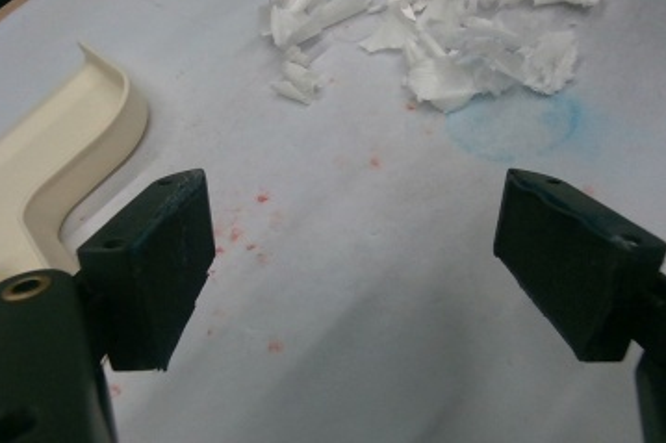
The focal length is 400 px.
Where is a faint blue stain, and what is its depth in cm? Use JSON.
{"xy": [520, 125], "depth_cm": 14.4}
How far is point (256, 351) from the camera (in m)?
0.13
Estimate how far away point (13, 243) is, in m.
0.18
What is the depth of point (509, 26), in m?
0.17
